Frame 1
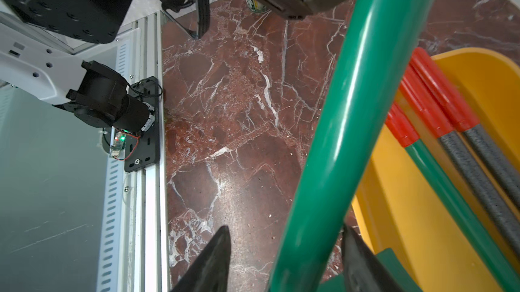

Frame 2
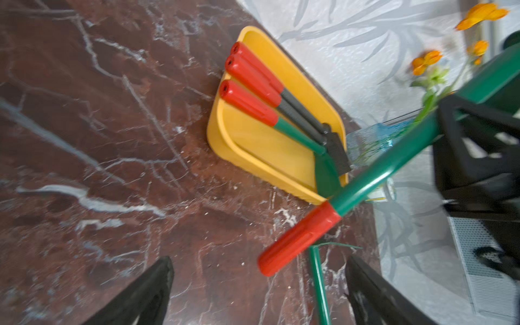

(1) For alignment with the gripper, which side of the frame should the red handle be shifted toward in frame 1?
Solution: left
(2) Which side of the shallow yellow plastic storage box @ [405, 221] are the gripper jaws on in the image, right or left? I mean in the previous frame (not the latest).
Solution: left
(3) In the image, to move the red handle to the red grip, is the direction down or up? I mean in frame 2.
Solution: down
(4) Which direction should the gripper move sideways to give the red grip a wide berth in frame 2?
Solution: left
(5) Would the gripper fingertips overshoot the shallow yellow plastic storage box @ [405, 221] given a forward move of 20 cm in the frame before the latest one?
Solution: yes
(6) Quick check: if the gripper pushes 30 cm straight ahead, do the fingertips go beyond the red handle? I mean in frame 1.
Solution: yes
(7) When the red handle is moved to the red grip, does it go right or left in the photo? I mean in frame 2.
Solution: right
